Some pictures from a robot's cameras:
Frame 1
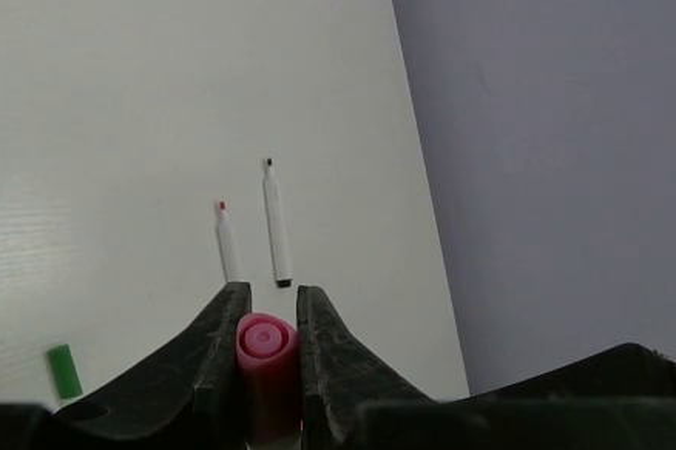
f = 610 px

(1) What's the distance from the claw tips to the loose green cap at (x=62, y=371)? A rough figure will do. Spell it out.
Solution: twenty-five centimetres
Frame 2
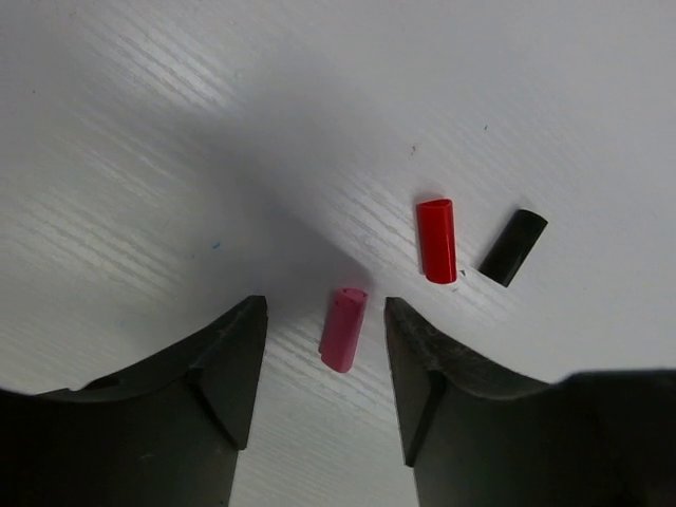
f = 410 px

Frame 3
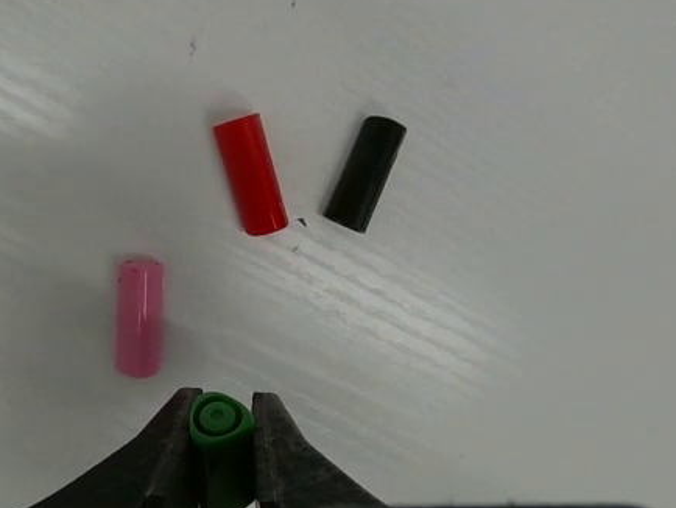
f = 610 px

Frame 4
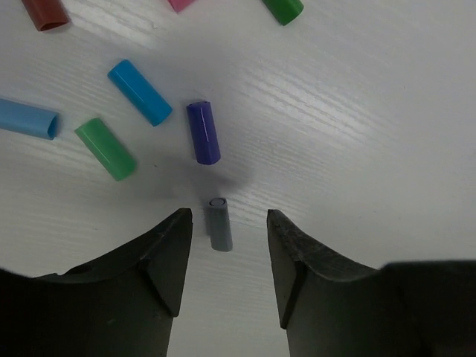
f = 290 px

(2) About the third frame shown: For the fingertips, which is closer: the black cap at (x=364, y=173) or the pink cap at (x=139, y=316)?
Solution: the pink cap
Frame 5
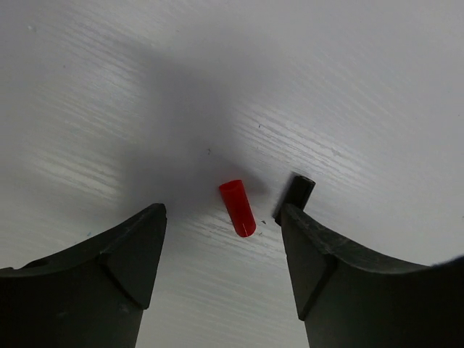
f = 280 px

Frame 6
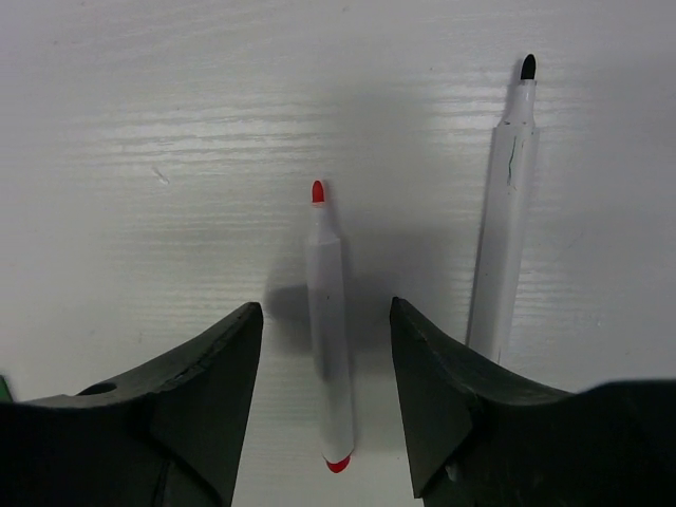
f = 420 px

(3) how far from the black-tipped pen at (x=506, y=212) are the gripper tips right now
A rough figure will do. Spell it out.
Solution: seven centimetres
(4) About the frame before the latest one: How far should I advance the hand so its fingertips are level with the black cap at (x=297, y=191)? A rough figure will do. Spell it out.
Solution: one centimetre
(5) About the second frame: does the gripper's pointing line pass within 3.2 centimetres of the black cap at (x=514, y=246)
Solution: no
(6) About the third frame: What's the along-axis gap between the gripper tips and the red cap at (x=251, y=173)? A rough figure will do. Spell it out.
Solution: five centimetres
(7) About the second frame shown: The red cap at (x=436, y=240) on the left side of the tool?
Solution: no
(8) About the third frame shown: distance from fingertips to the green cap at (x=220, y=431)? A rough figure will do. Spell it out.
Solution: three centimetres
